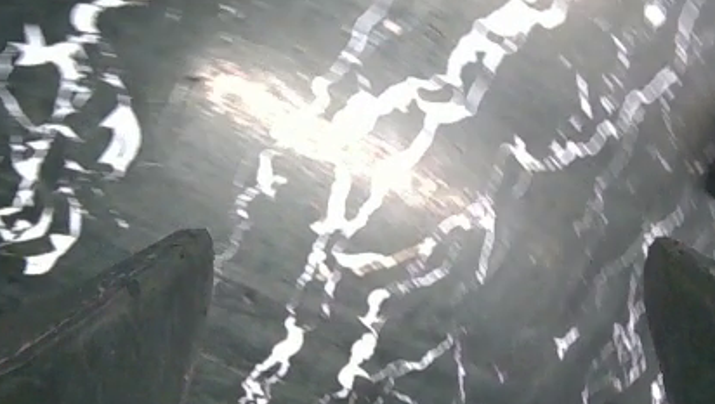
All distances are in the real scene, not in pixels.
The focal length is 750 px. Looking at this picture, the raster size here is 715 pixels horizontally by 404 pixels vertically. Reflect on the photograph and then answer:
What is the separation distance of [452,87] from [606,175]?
86 mm

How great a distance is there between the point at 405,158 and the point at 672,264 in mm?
186

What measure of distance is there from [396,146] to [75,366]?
21.6 centimetres

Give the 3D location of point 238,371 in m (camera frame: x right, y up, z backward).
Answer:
(-0.051, -0.074, -0.340)

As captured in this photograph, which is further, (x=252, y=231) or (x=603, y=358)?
(x=603, y=358)

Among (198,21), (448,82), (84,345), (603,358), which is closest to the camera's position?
(84,345)

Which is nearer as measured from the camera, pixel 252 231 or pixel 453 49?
pixel 453 49

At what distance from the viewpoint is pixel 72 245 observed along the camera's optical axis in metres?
0.302

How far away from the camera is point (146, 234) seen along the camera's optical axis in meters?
0.305

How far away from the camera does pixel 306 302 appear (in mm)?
331

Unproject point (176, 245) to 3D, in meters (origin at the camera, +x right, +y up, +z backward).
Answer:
(-0.032, -0.008, -0.139)

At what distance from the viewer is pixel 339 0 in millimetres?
277

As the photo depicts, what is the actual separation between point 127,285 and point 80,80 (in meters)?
0.181

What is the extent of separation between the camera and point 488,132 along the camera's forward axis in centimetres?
31.0

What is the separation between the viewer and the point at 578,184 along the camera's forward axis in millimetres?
327

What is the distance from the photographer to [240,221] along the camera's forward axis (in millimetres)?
309

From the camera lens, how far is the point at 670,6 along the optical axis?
0.298m

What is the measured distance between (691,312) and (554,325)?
9.74 inches

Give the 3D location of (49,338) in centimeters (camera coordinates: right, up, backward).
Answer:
(-3.7, -1.6, -9.5)

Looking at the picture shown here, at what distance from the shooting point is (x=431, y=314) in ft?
1.129

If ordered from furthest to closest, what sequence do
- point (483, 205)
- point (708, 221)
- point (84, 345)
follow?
point (708, 221), point (483, 205), point (84, 345)

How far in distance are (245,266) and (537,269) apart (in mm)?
132
